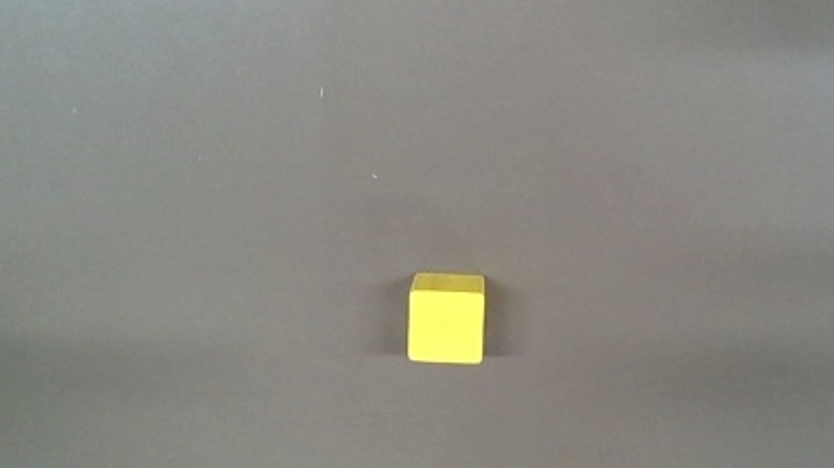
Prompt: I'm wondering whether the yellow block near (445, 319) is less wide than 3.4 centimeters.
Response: no

